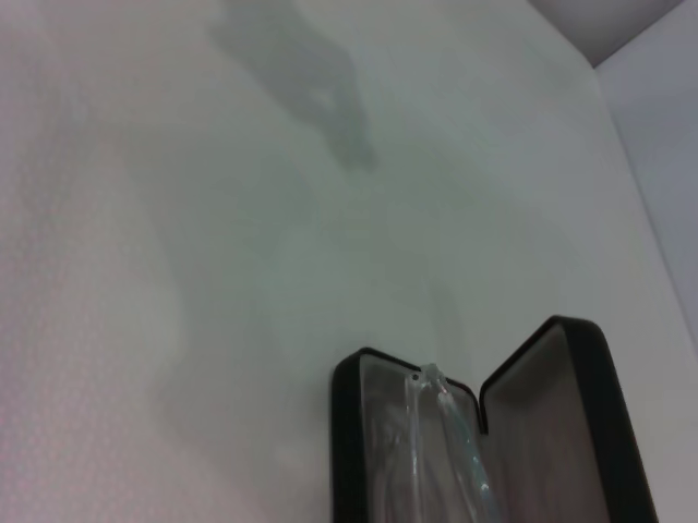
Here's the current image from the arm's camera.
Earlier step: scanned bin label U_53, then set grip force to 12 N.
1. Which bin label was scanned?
U_53
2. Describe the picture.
A close, slightly blurry view shows an open dark case holding something transparent on a pale surface with soft shadows.
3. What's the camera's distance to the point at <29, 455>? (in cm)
15.3 cm from the camera.
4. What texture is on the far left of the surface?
Faint, fine speckles with a pinkish tint.
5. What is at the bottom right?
It is an open black case with a clear, shiny item inside.
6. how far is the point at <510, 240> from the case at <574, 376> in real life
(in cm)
roughly 18.4 cm
